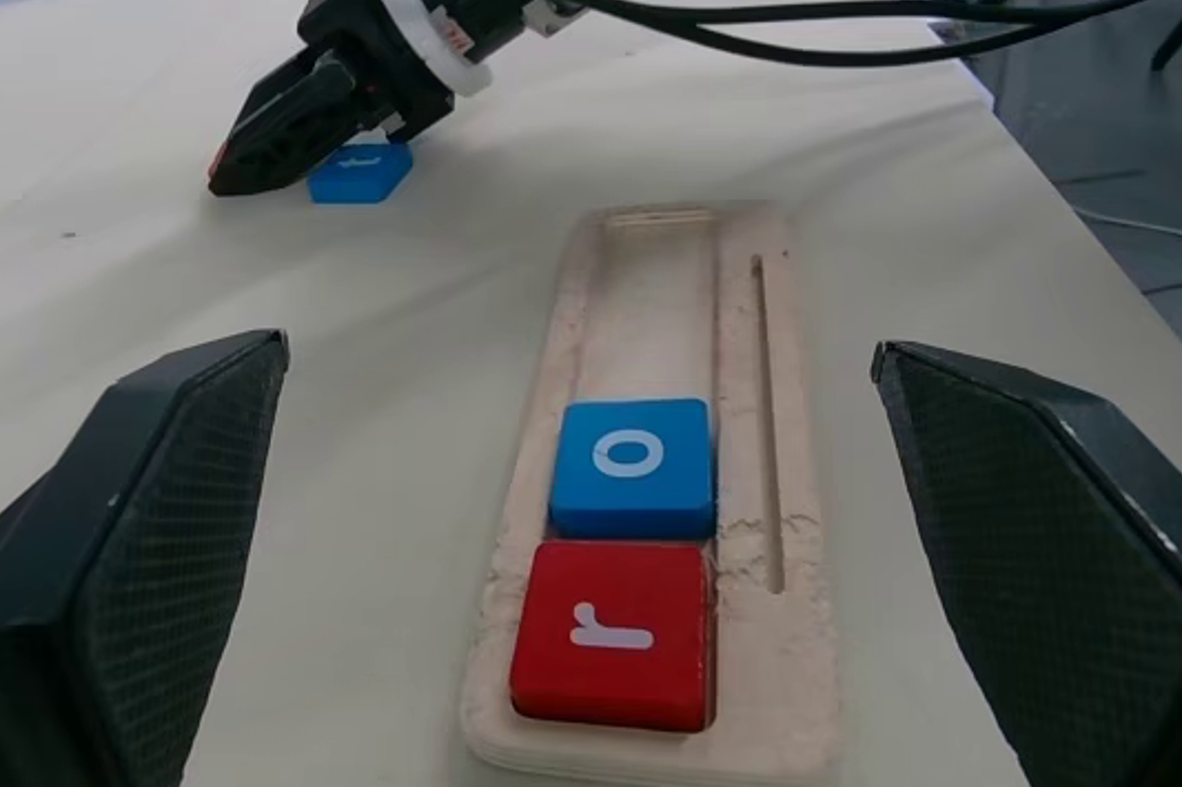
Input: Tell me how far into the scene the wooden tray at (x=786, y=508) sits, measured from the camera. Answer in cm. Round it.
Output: ~16 centimeters
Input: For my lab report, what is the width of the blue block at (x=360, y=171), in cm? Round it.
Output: ~3 centimeters
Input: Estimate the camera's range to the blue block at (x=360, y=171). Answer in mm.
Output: ~310 millimeters
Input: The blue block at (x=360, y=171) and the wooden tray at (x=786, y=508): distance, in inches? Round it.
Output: ~8 inches
